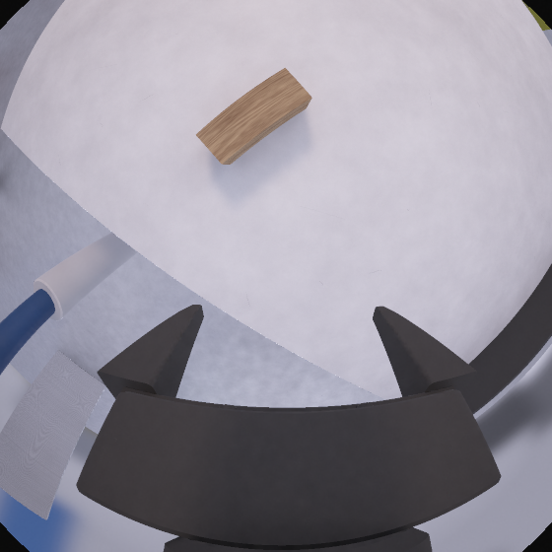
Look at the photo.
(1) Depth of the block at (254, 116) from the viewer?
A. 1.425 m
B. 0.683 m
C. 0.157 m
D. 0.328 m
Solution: C
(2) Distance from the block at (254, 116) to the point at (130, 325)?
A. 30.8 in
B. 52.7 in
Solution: B
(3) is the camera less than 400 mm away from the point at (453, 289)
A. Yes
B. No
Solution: A
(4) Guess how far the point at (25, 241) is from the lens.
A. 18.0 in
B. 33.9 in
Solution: B
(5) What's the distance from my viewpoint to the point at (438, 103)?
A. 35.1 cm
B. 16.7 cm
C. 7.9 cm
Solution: B
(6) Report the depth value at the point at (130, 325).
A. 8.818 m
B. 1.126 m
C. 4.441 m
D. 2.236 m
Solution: B
